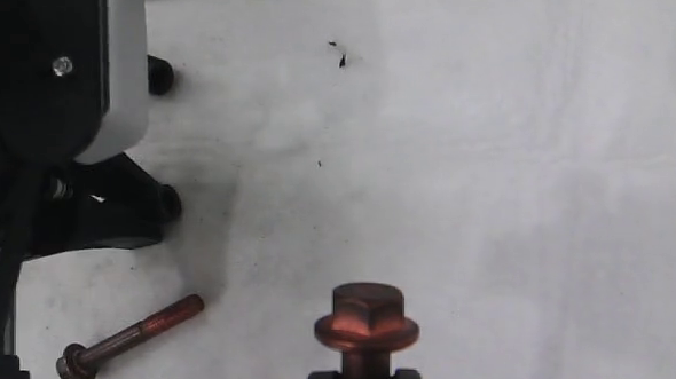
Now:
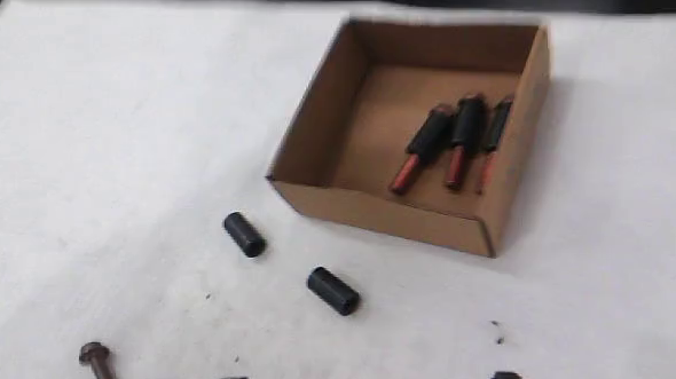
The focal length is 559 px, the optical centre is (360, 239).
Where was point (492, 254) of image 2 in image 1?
out of view
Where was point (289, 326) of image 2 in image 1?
hidden
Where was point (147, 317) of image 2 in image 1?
out of view
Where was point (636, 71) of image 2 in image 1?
out of view
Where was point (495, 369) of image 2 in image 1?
[347, 98]
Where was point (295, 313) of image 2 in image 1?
hidden
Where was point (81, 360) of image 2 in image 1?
out of view
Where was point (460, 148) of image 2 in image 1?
out of view
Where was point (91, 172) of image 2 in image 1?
out of view
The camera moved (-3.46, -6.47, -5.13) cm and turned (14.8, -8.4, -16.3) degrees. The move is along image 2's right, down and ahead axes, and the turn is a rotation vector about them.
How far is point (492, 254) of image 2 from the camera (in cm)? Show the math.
Match in image 1: out of view, so can't triangulate
Estimated depth ≈ 34.3 cm
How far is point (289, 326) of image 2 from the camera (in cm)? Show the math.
Match in image 1: hidden, so can't triangulate
Estimated depth ≈ 36.2 cm
